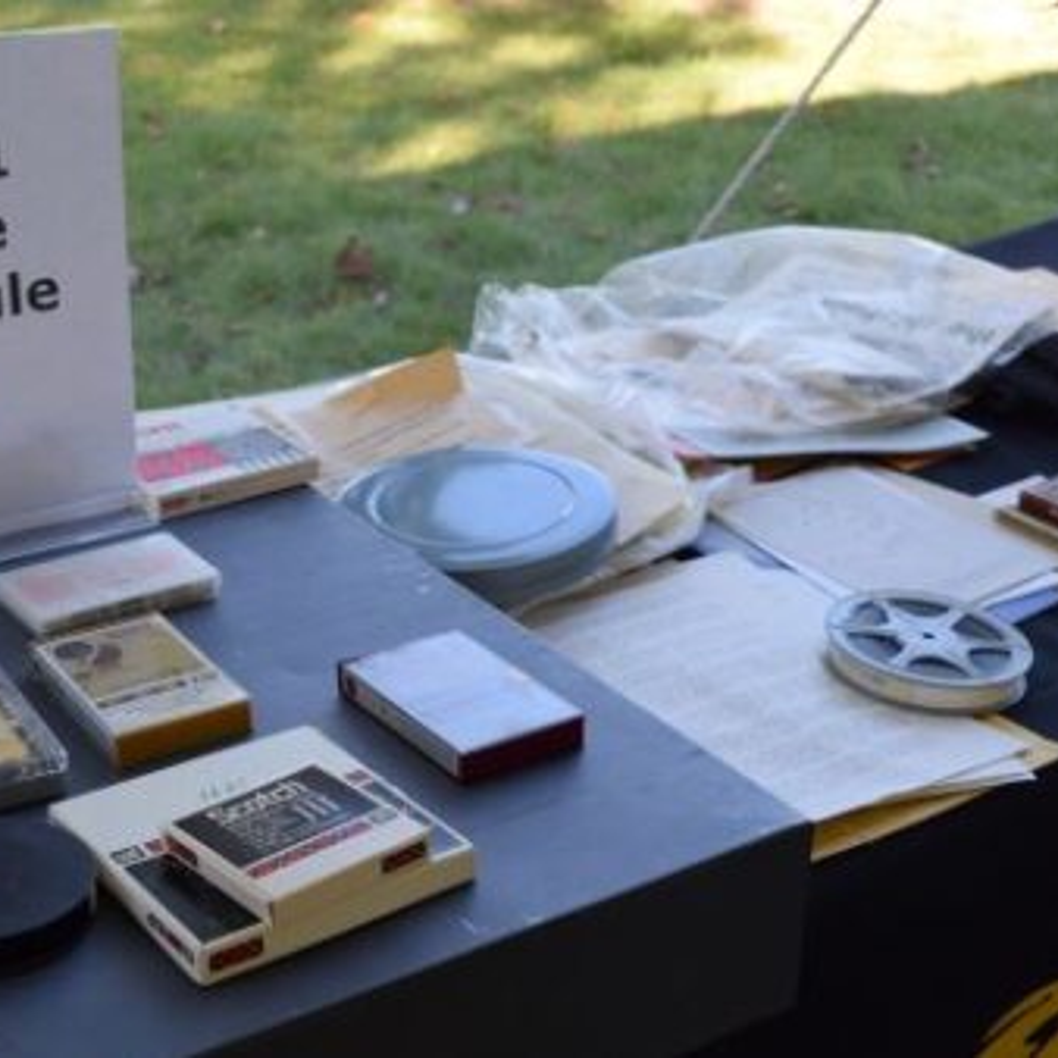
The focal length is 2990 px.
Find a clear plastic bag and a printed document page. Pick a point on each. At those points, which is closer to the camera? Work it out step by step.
Clear plastic bag: pixel (771, 330), depth ≈ 205.0 cm
Printed document page: pixel (765, 687), depth ≈ 159.8 cm
Depths: 159.8 < 205.0
Closer: printed document page
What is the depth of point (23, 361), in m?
1.53
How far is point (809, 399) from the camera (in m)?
1.95
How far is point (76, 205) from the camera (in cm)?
151.8
